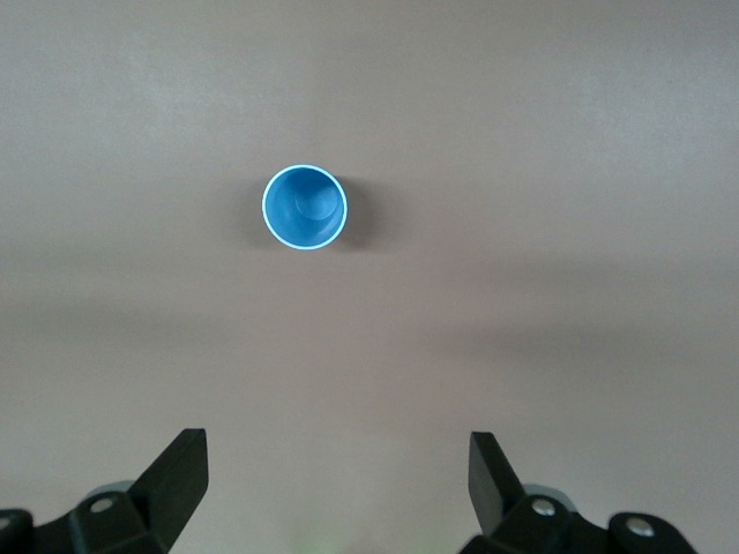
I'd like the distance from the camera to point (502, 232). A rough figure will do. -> Its depth is about 20 inches.
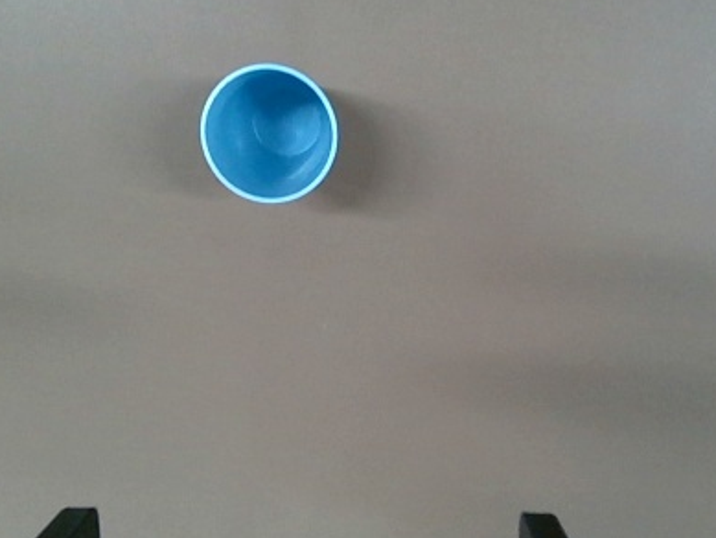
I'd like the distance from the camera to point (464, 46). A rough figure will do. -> Its depth is about 19 inches.
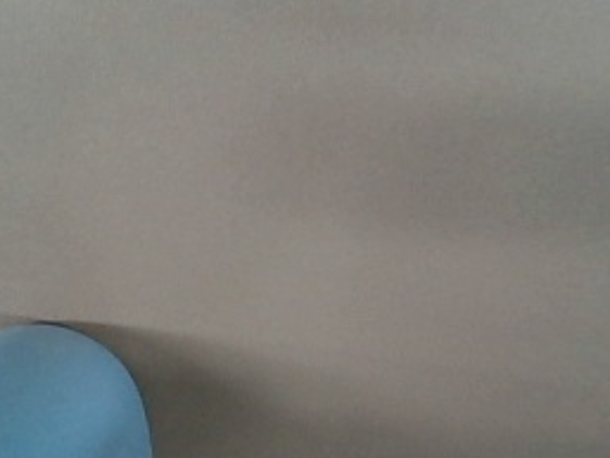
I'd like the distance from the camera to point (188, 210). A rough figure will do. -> Its depth is about 9 inches.
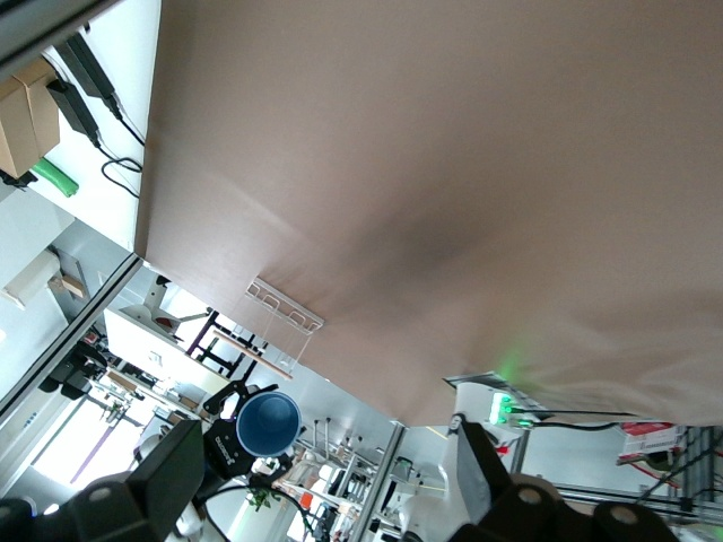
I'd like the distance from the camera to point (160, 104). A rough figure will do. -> Its depth is about 31 inches.
